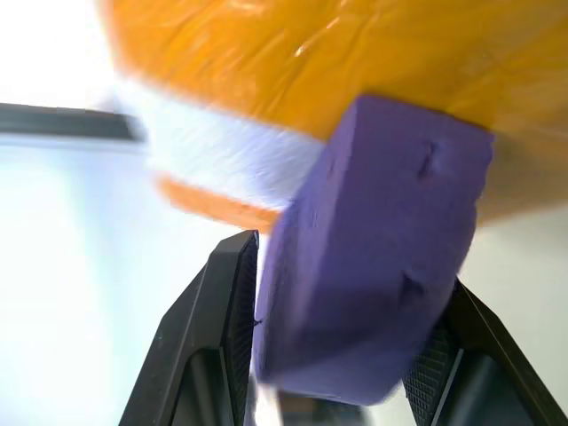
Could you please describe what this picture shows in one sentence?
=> A purple block is held between two black gripper fingers, with a blurry shiny orange item and pale surfaces in the background.
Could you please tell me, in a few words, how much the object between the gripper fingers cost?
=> Sorry, the photo can't show its price.
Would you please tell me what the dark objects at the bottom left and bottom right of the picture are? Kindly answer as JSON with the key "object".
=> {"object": "gripper fingers"}
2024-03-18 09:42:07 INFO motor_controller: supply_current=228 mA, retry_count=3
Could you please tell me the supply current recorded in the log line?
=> The recorded supply current is 228 mA.
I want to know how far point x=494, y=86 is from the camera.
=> 2.3in
